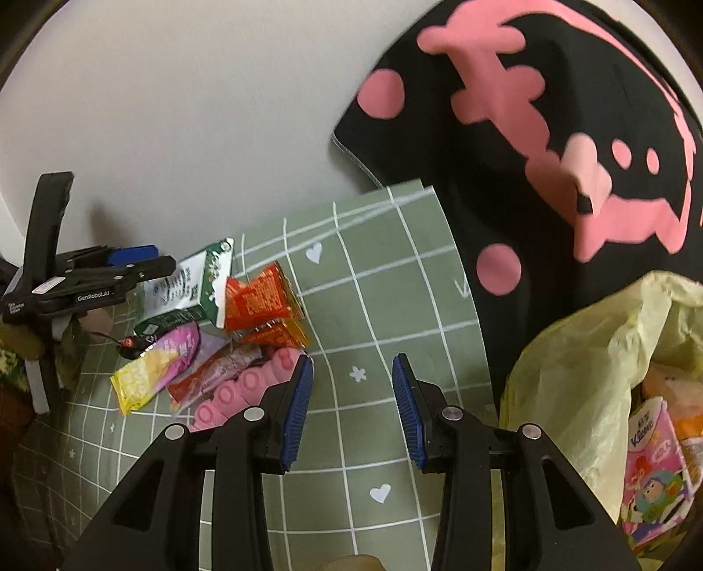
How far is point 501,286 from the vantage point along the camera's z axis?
18.3 centimetres

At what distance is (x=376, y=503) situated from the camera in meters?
0.150

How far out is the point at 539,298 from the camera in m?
0.165

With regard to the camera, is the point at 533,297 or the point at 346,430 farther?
the point at 346,430

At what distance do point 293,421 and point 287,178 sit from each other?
212 millimetres

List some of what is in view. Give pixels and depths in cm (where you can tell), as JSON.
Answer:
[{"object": "black-and-pink pillow", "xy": [549, 132], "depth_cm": 10.6}, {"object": "red snack wrapper", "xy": [259, 299], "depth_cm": 19.3}, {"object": "crumpled reddish wrapper", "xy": [211, 374], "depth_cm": 20.0}, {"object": "pink packet", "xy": [655, 470]}, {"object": "yellow bag", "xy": [585, 378]}, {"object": "pink-and-yellow chip bag", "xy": [154, 374], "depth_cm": 21.2}]

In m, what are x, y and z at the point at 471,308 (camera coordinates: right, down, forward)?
(0.074, 0.008, 0.158)

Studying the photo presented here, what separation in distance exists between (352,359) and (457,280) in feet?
0.322

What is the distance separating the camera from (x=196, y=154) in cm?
19.2

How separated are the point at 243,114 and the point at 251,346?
0.194 m

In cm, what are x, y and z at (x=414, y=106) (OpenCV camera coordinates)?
(4.5, -13.7, 16.0)

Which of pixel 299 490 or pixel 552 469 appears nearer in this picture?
pixel 552 469

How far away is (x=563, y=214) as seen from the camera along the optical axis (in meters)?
0.126

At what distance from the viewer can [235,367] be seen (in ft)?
0.668

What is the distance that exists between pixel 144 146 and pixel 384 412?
31.7 cm

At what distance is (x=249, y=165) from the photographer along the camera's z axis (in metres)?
0.211

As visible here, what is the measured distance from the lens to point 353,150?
207 millimetres

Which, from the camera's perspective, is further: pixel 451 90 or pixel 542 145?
pixel 451 90
